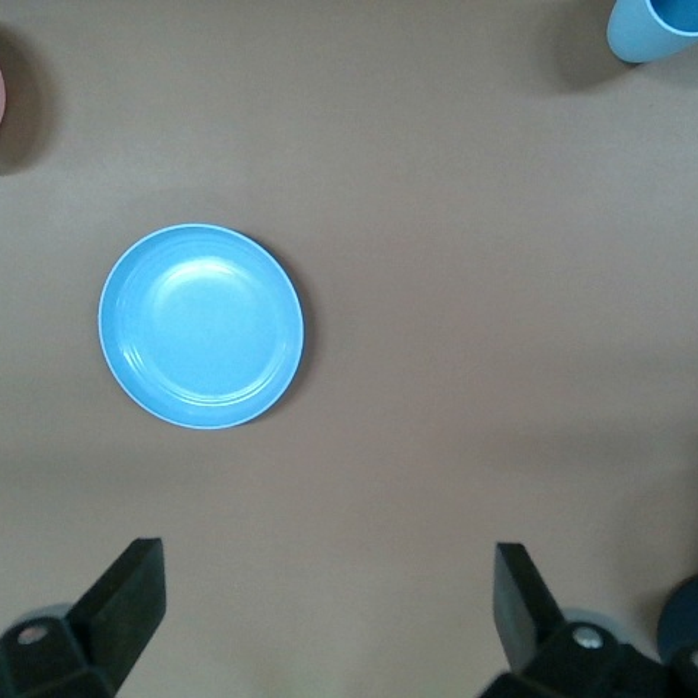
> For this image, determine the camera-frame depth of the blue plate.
556 mm
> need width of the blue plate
199 mm
